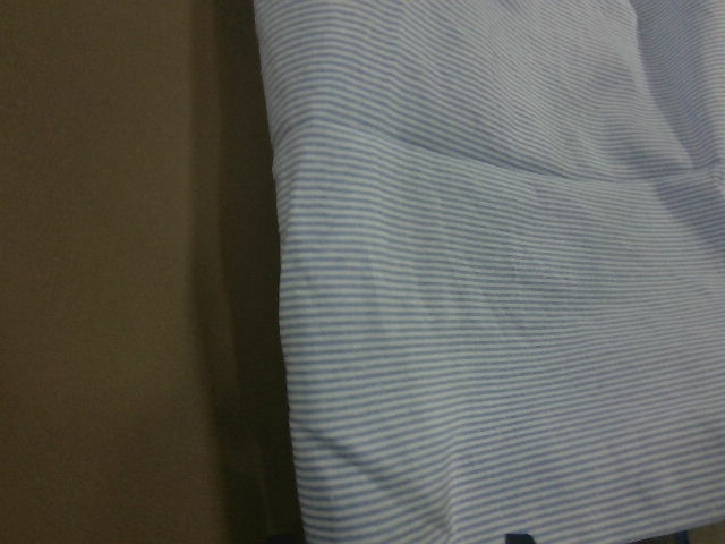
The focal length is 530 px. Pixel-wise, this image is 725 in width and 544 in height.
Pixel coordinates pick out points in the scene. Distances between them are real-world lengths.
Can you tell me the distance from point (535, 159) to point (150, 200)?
0.16m

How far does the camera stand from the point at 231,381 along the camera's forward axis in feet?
0.52

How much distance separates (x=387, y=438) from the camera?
154mm

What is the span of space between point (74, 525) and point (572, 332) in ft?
0.60

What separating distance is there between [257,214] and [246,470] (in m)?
0.08

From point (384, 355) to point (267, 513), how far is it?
5.8 centimetres

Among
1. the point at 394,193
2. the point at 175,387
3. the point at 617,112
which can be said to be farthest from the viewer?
the point at 617,112

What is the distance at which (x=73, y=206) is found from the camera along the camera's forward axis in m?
0.15

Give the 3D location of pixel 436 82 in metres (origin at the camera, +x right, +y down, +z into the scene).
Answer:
(0.027, -0.072, 0.196)

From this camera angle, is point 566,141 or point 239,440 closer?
point 239,440

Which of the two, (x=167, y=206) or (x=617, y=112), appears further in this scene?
(x=617, y=112)

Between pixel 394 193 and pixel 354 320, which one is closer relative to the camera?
pixel 354 320

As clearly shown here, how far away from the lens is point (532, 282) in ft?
0.69

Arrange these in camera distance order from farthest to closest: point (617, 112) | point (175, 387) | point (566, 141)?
point (617, 112), point (566, 141), point (175, 387)

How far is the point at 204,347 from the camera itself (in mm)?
158

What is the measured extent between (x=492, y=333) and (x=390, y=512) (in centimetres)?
7.5

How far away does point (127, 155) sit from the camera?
0.530ft

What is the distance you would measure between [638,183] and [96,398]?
25.5 cm

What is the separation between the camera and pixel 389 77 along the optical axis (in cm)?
18.2

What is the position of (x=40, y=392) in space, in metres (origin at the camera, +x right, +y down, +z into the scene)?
(-0.084, 0.031, 0.137)

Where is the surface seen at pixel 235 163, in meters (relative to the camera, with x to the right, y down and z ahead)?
(-0.043, -0.037, 0.177)

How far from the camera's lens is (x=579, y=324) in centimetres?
21.9

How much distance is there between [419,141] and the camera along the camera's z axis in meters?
0.19
